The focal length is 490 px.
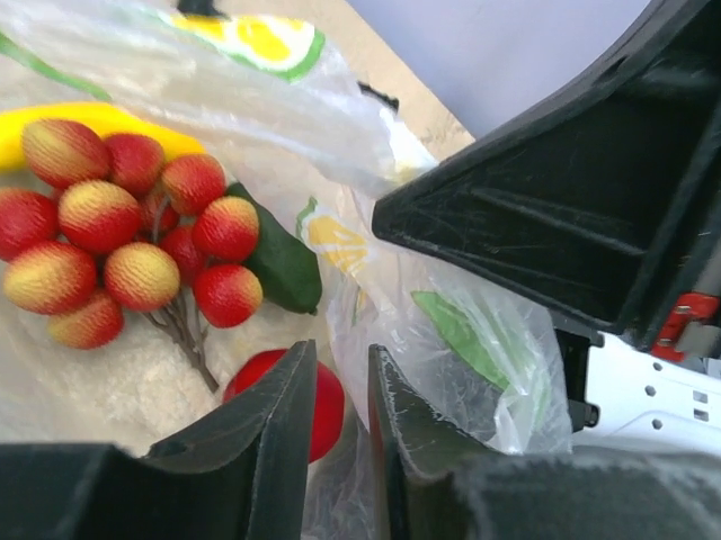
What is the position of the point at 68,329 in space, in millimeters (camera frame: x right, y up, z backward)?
(-155, -31, -257)

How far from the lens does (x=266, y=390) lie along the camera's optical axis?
0.331 feet

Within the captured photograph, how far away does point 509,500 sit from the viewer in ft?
0.10

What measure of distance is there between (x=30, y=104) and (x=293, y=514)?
1.074 feet

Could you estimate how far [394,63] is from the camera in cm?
49.6

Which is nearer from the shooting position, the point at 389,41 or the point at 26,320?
the point at 26,320

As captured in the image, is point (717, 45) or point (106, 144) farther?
point (106, 144)

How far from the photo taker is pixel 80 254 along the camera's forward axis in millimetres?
248

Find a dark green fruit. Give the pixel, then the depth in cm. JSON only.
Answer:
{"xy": [282, 264], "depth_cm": 30.8}

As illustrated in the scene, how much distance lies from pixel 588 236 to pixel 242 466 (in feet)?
0.33

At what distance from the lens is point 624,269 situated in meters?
0.12

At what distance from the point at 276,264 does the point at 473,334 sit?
17.2 cm

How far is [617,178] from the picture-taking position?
0.381ft

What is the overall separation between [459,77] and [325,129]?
1.348 ft

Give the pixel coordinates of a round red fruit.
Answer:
[330,398]

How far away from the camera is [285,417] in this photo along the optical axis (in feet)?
0.30

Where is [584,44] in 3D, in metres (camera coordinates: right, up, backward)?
(0.200, 0.201, -0.427)

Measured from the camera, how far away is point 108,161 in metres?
0.26

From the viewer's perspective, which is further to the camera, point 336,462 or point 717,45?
point 336,462
